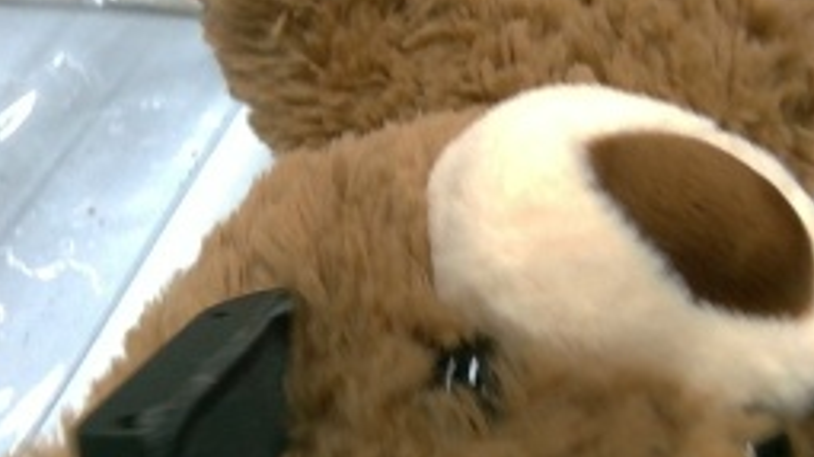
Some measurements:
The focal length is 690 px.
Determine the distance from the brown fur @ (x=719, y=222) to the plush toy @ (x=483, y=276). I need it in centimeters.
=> 3.2 centimeters.
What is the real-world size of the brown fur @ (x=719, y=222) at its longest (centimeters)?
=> 3.2 centimeters.
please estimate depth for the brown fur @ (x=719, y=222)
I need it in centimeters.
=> 9.2 centimeters.
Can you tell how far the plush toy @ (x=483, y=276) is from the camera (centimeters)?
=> 9.0 centimeters.
